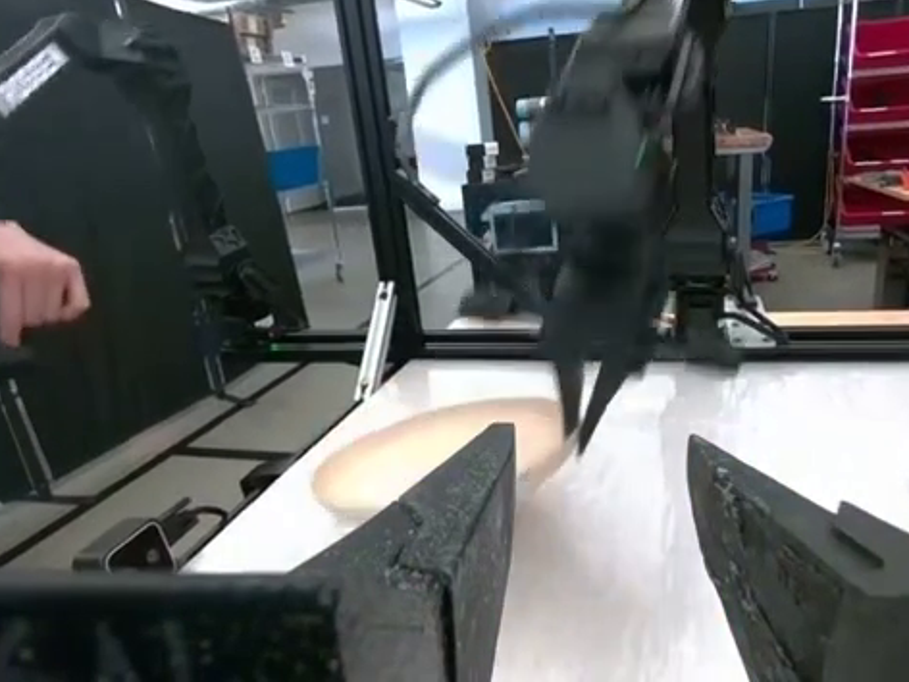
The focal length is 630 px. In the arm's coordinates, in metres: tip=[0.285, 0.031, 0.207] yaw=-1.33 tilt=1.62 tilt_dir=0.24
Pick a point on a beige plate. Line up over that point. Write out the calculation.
Beige plate: at (368, 472)
Where the gripper would land: below the image
Offset right in the image: about -0.164 m
Offset up in the image: about 0.348 m
Image right, in the arm's axes = (cos(yaw), sin(yaw)) = (cos(-1.33), sin(-1.33)) = (0.238, -0.971)
Image up, in the arm's axes = (-sin(yaw), cos(yaw)) = (0.971, 0.238)
Move = offset right * image right + offset up * image up = -0.164 * (0.238, -0.971) + 0.348 * (0.971, 0.238) = (0.299, 0.242) m
Goal = tip + move = (0.285, 0.031) + (0.299, 0.242) = (0.584, 0.273) m
Distance to move = sqrt(0.299^2 + 0.242^2) = 0.385 m
Lined up before the move (within 0.02 m)? 0.385 >= 0.02, so no
